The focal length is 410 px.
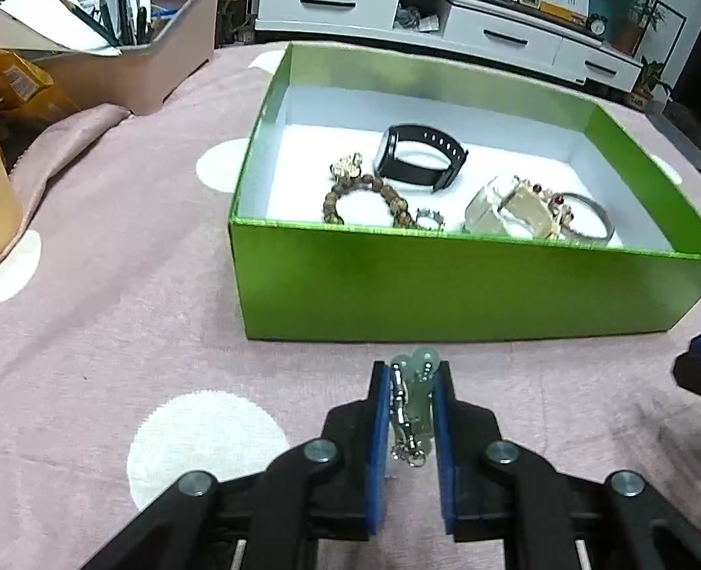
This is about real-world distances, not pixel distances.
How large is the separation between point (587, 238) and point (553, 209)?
0.035 m

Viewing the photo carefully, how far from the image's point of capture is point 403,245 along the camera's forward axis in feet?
0.458

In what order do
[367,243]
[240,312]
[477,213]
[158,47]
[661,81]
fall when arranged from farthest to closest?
[661,81] > [158,47] > [477,213] > [240,312] > [367,243]

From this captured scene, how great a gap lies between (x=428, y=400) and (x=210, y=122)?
29.2cm

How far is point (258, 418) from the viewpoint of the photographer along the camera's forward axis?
0.544ft

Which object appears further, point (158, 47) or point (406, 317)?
point (158, 47)

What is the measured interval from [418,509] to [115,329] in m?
0.164

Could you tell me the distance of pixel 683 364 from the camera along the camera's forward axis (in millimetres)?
138

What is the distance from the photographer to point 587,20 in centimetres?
162.0

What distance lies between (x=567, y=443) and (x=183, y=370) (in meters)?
0.185

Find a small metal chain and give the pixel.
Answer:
[412,399]

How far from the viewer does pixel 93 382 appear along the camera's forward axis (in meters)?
0.162

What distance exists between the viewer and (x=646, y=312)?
197 millimetres

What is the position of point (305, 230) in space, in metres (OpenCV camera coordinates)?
(-0.015, -0.018, 0.133)

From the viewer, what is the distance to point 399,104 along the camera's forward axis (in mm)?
301

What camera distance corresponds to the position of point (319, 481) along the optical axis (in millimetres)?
77

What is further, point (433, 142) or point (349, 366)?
point (433, 142)

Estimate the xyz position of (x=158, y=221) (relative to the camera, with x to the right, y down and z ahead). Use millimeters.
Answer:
(-120, -37, 232)
